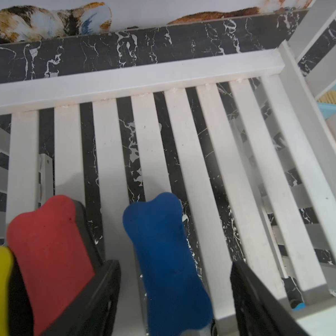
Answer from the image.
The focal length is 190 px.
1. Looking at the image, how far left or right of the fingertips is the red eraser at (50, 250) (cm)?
Around 6.9 centimeters left.
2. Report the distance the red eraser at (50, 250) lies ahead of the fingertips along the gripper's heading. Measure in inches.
0.4 inches from the fingertips.
